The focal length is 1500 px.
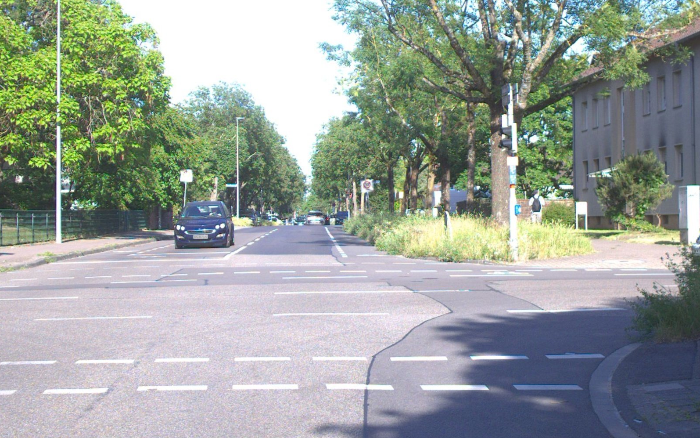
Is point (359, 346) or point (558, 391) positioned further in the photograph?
point (359, 346)

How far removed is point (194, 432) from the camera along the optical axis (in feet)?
30.9

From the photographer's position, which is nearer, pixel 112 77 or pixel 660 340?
pixel 660 340

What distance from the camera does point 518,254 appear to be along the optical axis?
32919mm

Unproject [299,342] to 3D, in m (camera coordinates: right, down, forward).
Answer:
(-0.51, 1.22, 15.07)

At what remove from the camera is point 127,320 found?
18.2m

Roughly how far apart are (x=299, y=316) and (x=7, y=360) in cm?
548

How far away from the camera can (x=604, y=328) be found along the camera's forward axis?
638 inches

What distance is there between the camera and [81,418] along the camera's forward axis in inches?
395

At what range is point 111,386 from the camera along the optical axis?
464 inches

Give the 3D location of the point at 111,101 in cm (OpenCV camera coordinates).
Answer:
(-870, -424, 5468)

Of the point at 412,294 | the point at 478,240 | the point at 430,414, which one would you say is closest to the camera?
the point at 430,414

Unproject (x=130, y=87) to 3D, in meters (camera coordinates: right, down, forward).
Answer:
(-7.71, -4.59, 52.76)

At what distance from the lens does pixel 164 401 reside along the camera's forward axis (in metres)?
10.9

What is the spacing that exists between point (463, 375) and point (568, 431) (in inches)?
109

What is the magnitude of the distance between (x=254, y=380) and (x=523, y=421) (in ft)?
8.66

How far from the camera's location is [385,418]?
33.1ft

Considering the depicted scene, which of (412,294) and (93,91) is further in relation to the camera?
(93,91)

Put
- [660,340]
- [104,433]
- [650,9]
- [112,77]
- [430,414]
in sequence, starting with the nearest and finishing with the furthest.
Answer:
[104,433] → [430,414] → [660,340] → [650,9] → [112,77]

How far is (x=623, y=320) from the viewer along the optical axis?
1742 cm

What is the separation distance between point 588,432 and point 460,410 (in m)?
1.25

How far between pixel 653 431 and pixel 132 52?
44748 millimetres

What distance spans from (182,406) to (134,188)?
58.8 metres
